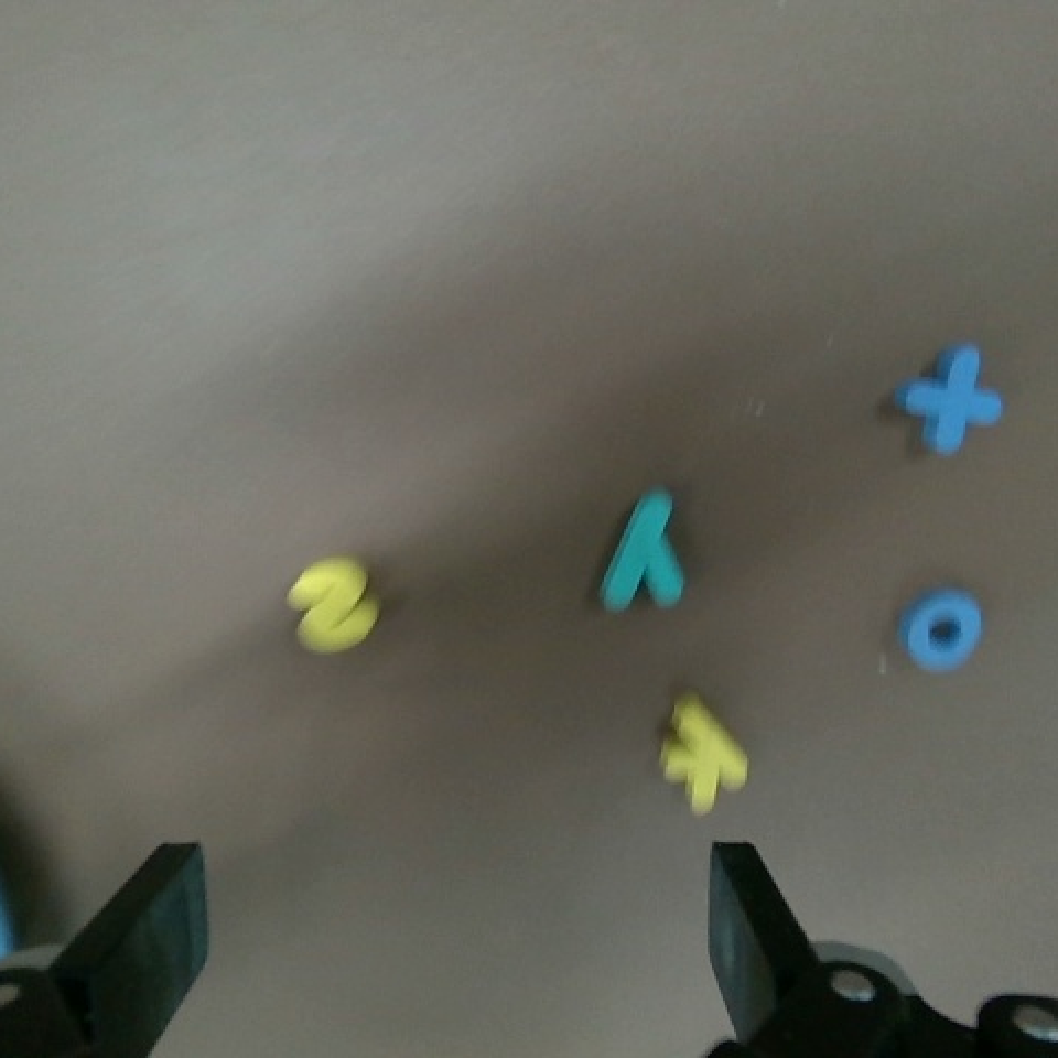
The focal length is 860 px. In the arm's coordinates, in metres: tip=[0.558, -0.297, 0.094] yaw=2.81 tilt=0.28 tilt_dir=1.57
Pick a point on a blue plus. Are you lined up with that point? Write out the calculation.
Blue plus: pixel (951, 402)
Where the gripper would land: (447, 632)
Gap right in the picture ~ 0.149 m
Gap up in the picture ~ 0.065 m
Picture right, in the arm's axes = (cos(yaw), sin(yaw)) = (cos(2.81), sin(2.81)) = (-0.946, 0.326)
Picture up, in the arm's axes = (-sin(yaw), cos(yaw)) = (-0.326, -0.946)
Move = gap right * picture right + gap up * picture up = 0.149 * (-0.946, 0.326) + 0.065 * (-0.326, -0.946) = (-0.162, -0.013) m
New position = tip + move = (0.558, -0.297) + (-0.162, -0.013) = (0.396, -0.310) m
Distance to move = sqrt((-0.162)**2 + (-0.013)**2) = 0.163 m
Lined up (within 0.02 m)? 0.163 >= 0.02, so no
